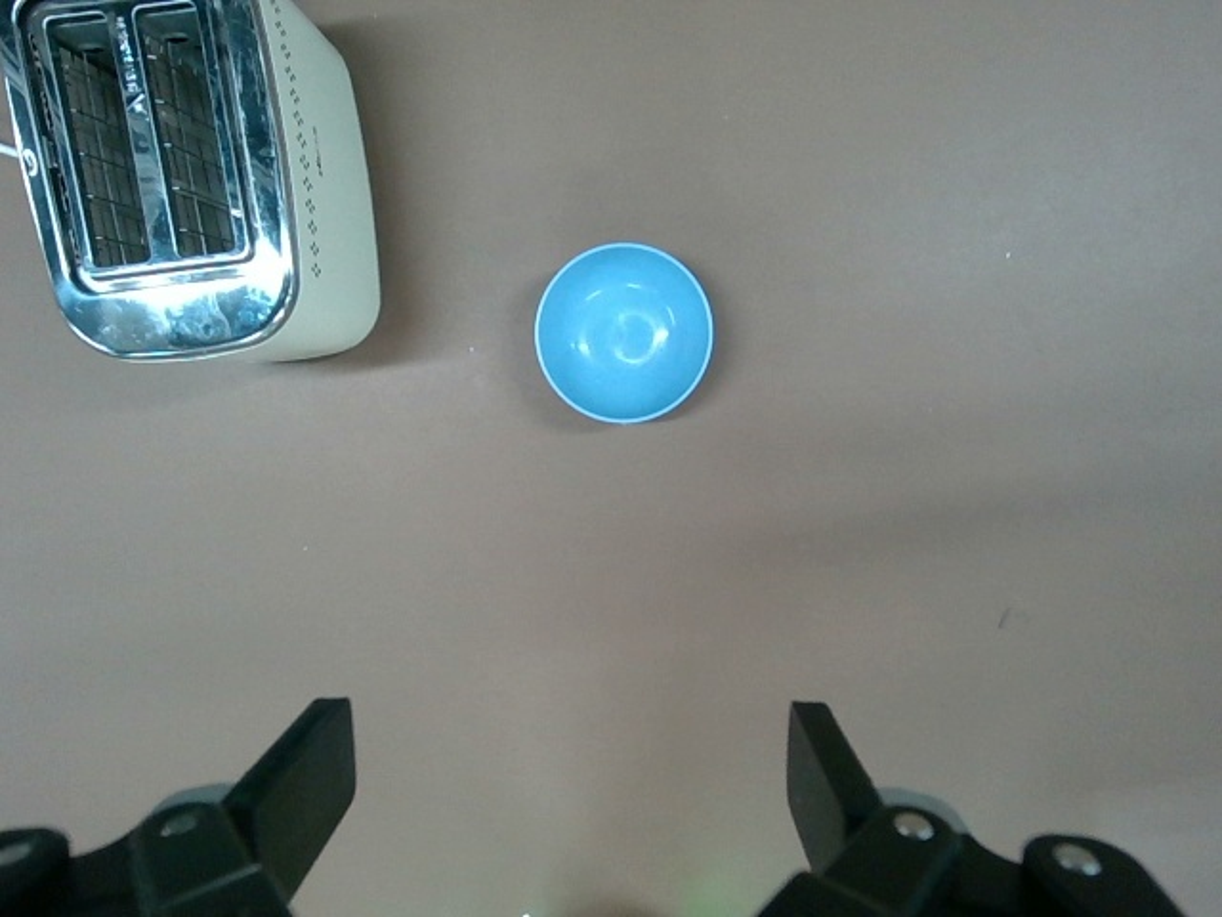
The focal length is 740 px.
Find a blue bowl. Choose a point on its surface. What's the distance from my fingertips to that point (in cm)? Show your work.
Where the fingertips would meet: pixel (570, 746), depth: about 16.4 cm
Blue bowl: pixel (625, 316), depth: about 59.6 cm
Ahead = object depth - fingertip depth = 59.6 - 16.4 = 43.2 cm
Right of the fingertips: about 1.7 cm
Down from the fingertips: about -18.3 cm
Total distance = sqrt(ahead^2 + right^2 + down^2) = sqrt(43.2^2 + 1.7^2 + (-18.3)^2) = 46.9 cm
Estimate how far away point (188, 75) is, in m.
0.463
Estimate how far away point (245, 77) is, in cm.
42.5
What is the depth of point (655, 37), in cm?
58.2
